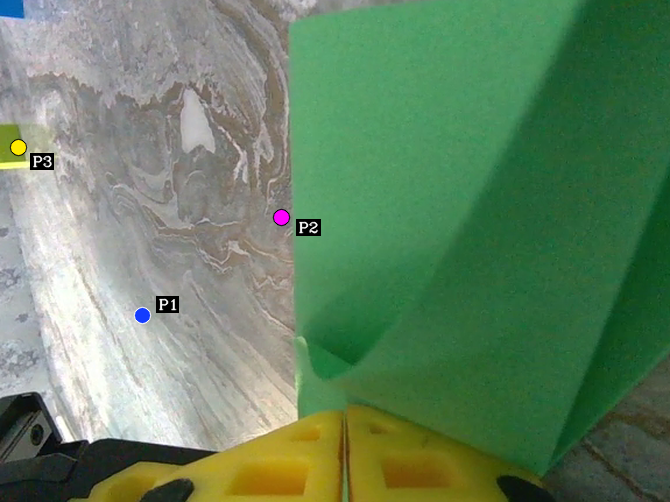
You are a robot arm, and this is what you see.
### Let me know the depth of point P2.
0.104 meters.

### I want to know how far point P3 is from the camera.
0.379 meters.

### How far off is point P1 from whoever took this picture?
0.208 meters.

